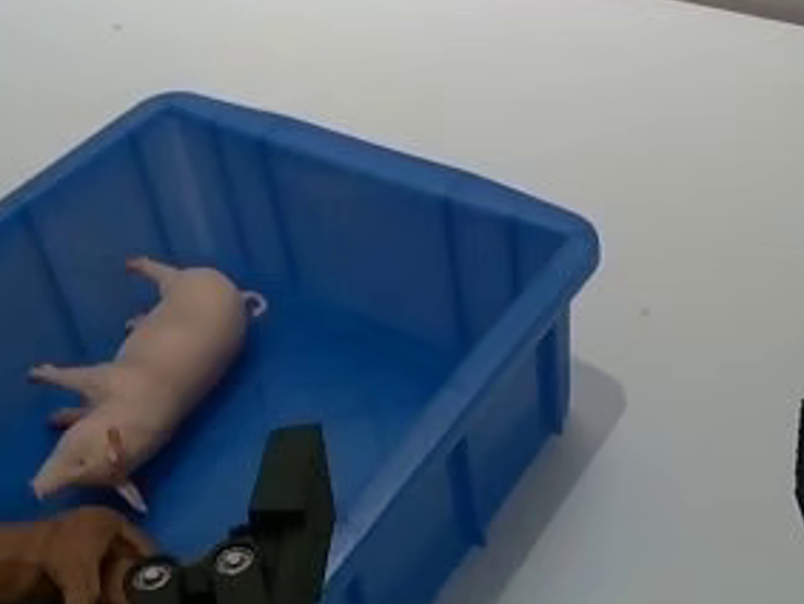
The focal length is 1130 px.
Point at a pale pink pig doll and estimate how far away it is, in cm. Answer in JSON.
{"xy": [183, 343], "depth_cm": 36.0}
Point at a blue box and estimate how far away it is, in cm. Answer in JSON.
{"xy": [417, 283], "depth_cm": 37.9}
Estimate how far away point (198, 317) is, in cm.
36.7
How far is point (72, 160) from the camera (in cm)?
37.1
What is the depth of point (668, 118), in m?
0.503
